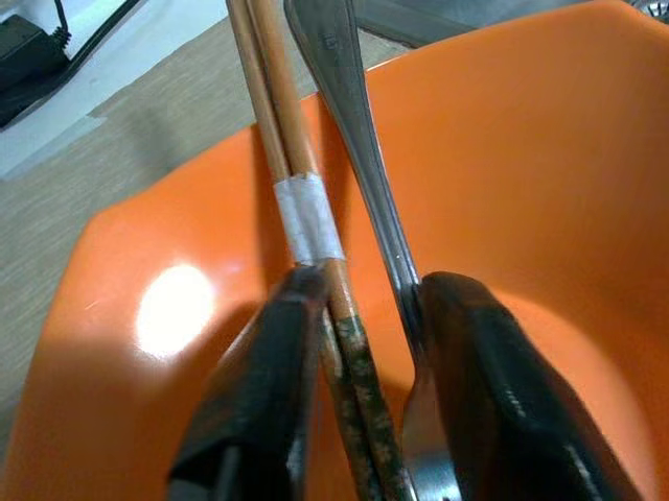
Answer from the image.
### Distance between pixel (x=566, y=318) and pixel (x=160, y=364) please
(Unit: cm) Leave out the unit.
11.9

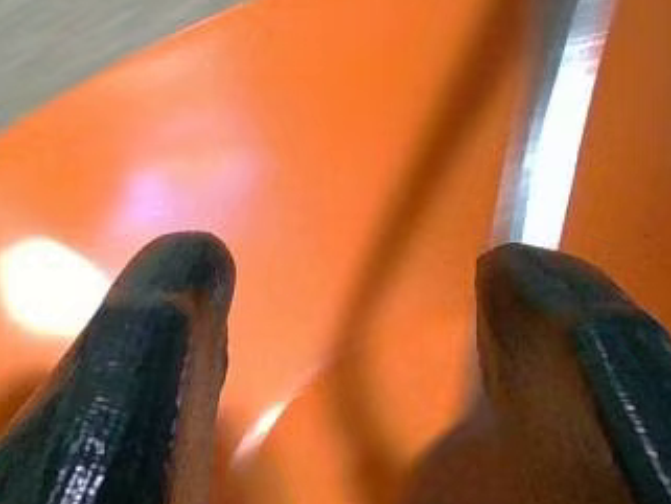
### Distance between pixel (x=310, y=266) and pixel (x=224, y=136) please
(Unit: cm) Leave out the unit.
3.0

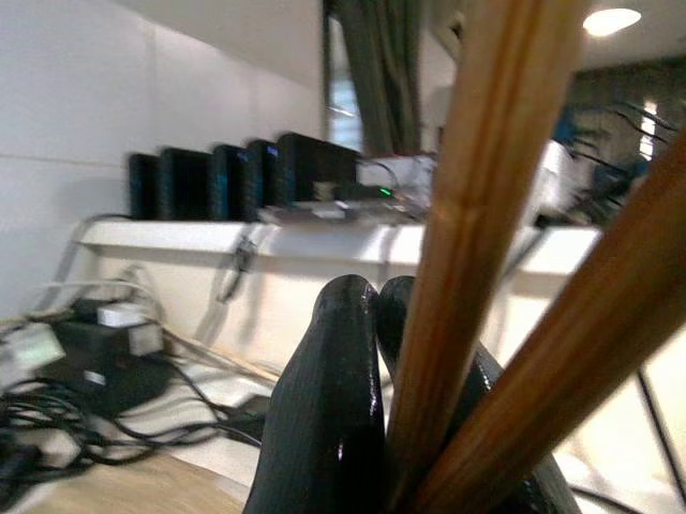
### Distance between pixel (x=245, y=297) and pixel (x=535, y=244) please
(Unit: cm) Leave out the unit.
35.2

